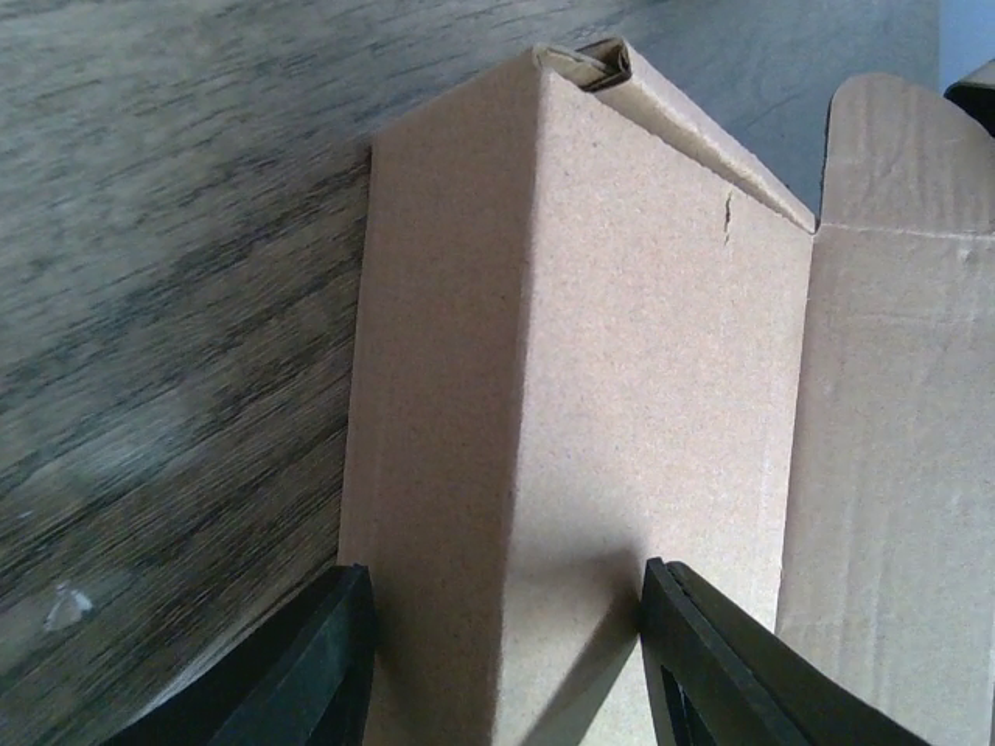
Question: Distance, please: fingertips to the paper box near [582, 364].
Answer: Approximately 1.6 in

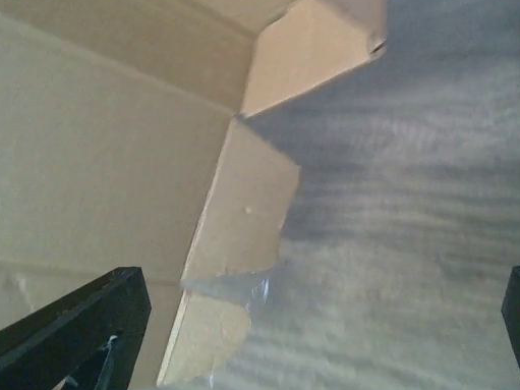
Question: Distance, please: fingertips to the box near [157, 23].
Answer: Approximately 5.9 in

